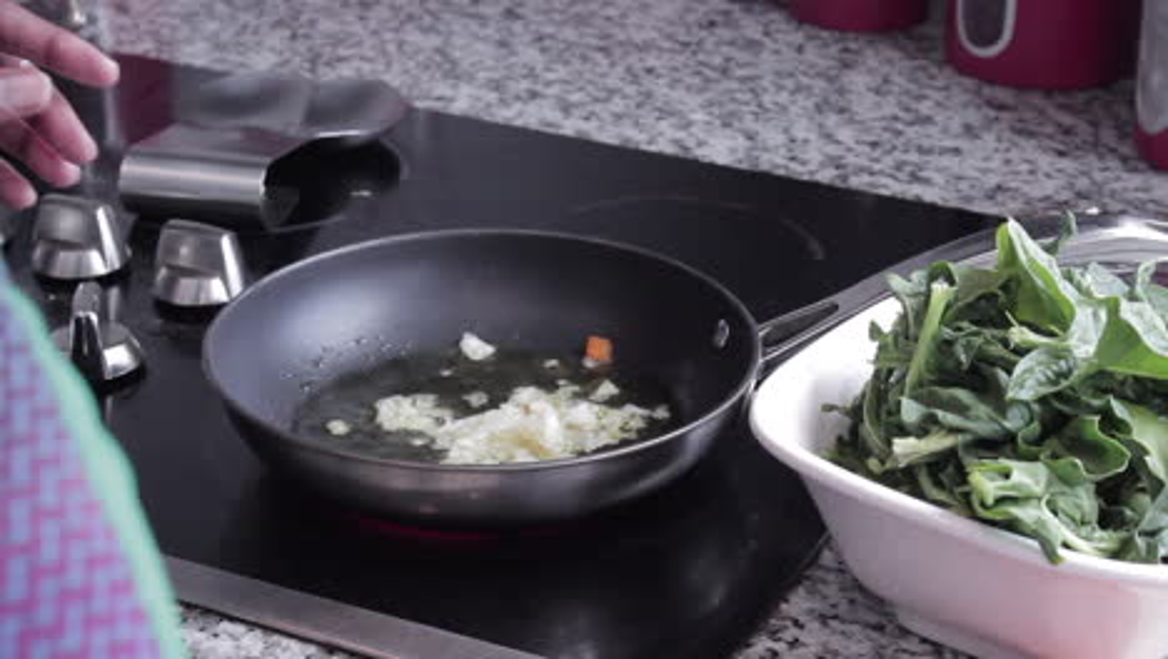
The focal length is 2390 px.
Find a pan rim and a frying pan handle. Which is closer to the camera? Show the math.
Pan rim: pixel (510, 465), depth ≈ 95.1 cm
Frying pan handle: pixel (954, 250), depth ≈ 109.1 cm
Depths: 95.1 < 109.1
Closer: pan rim
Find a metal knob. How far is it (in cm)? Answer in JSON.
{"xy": [98, 340], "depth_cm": 112.6}
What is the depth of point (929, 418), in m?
0.918
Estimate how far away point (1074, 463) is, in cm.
88.2
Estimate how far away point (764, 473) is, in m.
1.069
